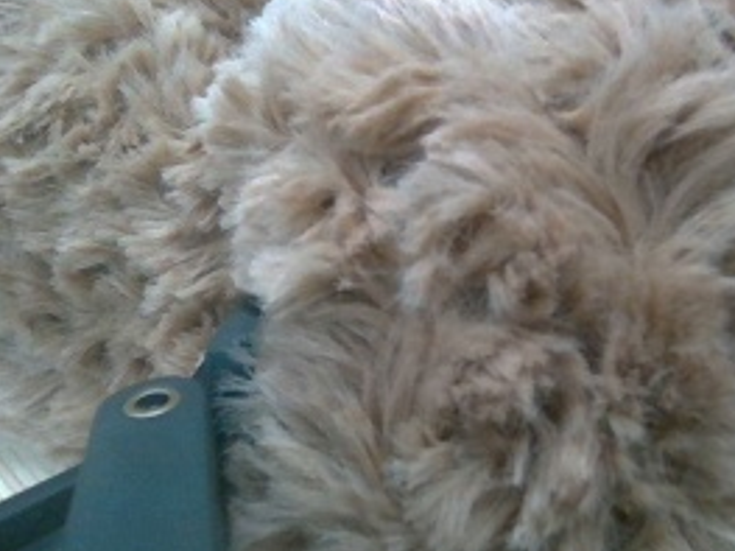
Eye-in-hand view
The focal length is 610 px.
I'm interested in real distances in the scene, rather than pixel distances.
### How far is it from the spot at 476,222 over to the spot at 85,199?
~0.081 m

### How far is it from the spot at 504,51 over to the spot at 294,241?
~0.034 m

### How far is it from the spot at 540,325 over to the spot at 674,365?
~0.015 m

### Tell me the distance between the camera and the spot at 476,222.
~0.066 m

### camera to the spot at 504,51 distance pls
~0.069 m

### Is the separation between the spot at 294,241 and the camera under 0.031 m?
no

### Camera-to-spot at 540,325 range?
~0.065 m

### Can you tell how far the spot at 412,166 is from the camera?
~0.071 m

